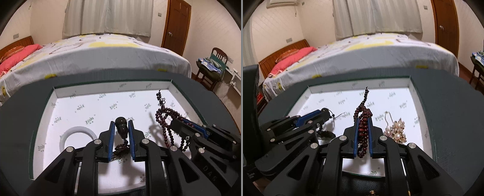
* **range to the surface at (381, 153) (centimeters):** 6.2
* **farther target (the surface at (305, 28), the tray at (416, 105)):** surface at (305, 28)
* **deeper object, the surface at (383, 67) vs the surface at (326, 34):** surface at (326, 34)
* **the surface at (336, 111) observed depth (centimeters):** 21.2
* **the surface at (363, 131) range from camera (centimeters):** 10.5
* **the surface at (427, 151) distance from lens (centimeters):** 9.3
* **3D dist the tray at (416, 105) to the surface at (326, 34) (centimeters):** 211.2
